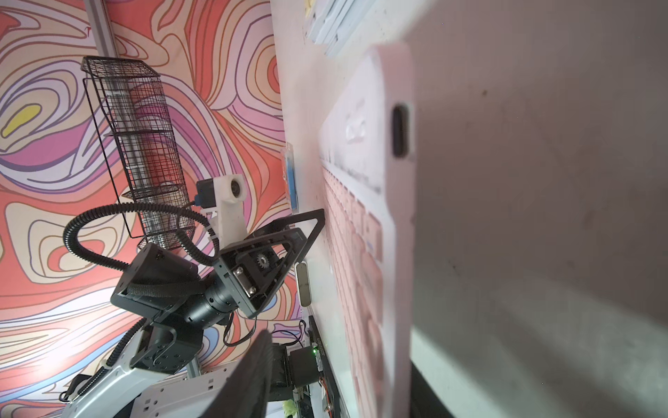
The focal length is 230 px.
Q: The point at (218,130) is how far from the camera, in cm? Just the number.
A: 62.9
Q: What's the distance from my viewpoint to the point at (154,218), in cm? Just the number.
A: 60.6
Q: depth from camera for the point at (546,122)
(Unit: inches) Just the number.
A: 2.6
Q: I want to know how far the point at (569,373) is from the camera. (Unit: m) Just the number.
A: 0.070
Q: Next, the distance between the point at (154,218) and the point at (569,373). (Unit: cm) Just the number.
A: 74.1
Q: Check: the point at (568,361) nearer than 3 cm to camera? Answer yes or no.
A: no
